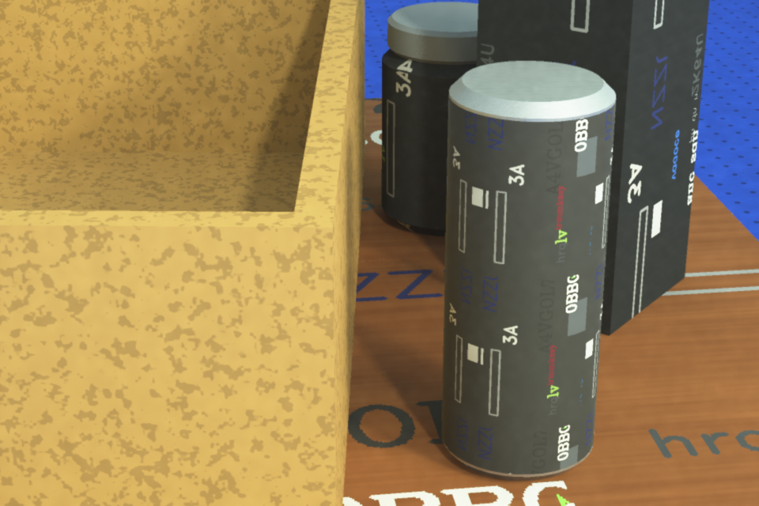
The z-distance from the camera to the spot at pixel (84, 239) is 41.0 centimetres.
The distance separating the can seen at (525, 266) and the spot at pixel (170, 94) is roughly 36.6 centimetres.
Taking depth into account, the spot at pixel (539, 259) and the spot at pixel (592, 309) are 3.1 centimetres apart.
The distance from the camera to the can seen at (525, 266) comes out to 48.0 centimetres.
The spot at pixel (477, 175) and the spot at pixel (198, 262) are 10.5 centimetres apart.
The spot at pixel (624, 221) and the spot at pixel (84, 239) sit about 26.1 centimetres from each other.
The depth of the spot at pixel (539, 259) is 48.0 centimetres.
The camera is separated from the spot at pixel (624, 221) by 60.3 centimetres.
